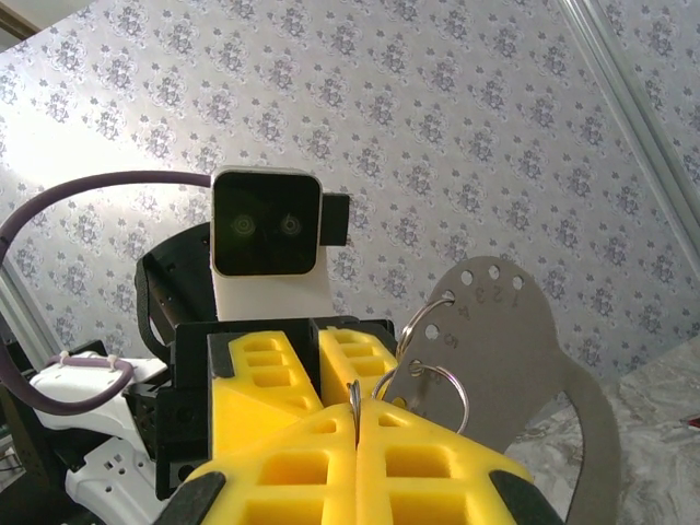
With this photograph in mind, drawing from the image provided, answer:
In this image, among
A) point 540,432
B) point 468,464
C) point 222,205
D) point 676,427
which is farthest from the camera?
point 540,432

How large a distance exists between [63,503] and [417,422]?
0.504 meters

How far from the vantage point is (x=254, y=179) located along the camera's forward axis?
16.5cm

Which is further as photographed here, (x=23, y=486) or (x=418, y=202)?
(x=418, y=202)

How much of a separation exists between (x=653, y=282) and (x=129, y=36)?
96.5cm

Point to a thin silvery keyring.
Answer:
[353,396]

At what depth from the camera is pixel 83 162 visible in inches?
27.56

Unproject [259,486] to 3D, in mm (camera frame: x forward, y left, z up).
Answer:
(62, 13, -32)

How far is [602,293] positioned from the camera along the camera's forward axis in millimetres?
711

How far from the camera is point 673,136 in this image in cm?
66.4

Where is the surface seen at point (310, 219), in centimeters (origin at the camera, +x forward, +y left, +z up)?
(17.6, 1.7, 1.8)

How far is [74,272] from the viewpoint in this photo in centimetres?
70.6

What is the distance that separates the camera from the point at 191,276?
23.5 cm

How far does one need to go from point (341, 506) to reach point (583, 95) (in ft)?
2.662

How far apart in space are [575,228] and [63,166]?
856 millimetres

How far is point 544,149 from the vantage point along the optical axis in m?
0.703

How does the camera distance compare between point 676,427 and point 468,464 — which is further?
point 676,427

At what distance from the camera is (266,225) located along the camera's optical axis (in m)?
0.171
